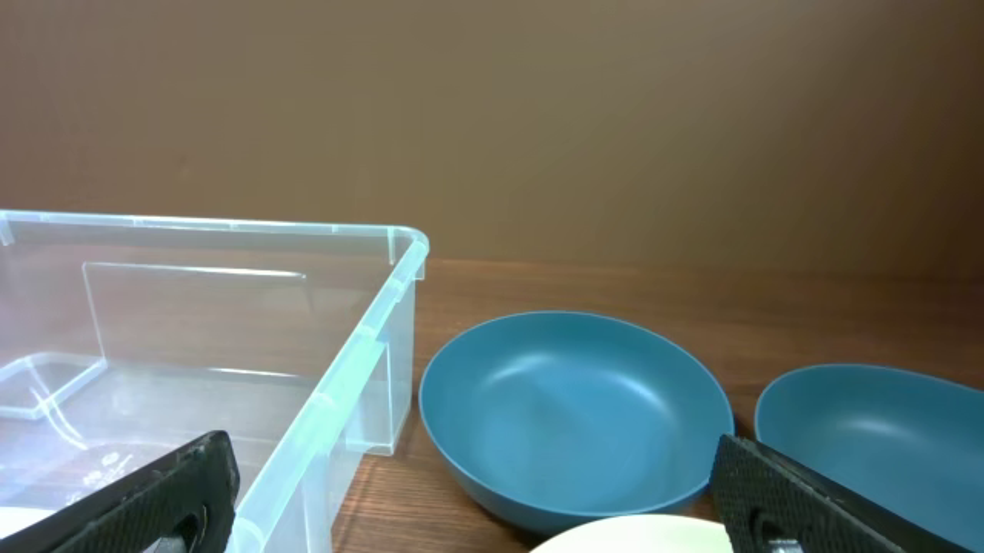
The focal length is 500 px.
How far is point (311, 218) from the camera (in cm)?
63.1
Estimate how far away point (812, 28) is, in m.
0.496
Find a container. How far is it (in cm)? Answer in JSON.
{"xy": [192, 327], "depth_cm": 40.4}
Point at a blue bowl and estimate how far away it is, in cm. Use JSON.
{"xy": [575, 413], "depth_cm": 37.7}
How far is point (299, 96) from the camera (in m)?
0.564
